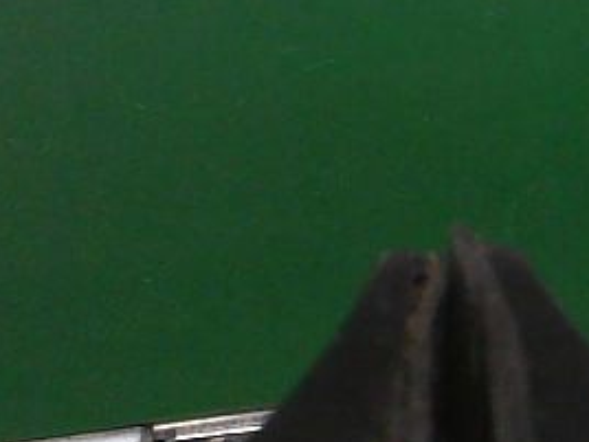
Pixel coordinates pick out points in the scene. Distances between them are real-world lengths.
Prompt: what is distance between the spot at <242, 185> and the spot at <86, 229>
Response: 4.3 cm

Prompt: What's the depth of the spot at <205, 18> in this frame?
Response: 34.0 cm

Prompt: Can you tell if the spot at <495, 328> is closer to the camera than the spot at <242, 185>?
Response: yes

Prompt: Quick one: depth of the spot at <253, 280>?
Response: 29.3 cm

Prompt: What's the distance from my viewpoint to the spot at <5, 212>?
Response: 30.9 cm

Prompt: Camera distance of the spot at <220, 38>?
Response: 33.6 cm

